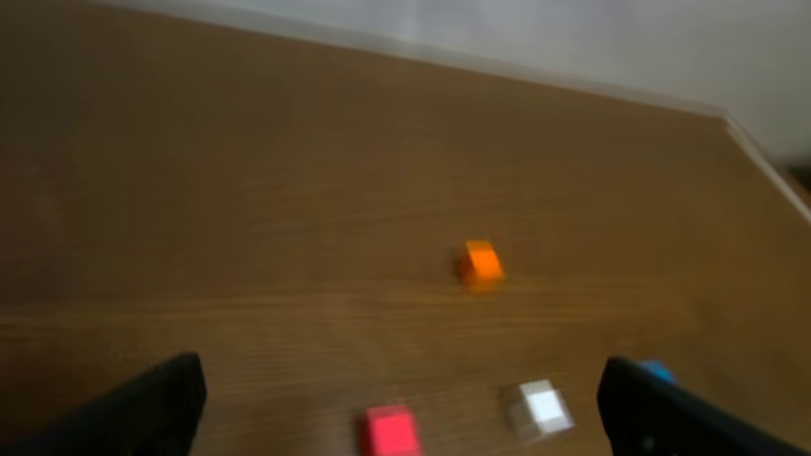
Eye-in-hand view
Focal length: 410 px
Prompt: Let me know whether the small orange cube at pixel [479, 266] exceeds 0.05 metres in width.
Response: No

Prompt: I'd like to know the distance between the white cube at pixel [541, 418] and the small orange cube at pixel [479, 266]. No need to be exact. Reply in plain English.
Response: Just about 0.12 metres.

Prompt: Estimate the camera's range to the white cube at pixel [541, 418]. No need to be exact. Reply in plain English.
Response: Somewhere near 0.30 metres.

